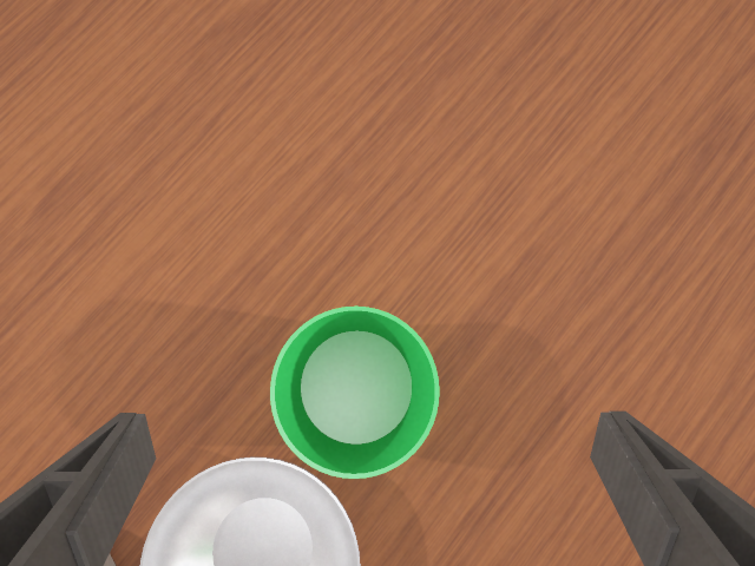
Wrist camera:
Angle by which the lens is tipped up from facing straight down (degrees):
10
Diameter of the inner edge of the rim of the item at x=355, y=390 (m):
0.063
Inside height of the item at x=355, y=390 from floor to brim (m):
0.058
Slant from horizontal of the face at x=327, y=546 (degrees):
36
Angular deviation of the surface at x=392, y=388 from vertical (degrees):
90
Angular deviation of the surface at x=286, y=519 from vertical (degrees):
90
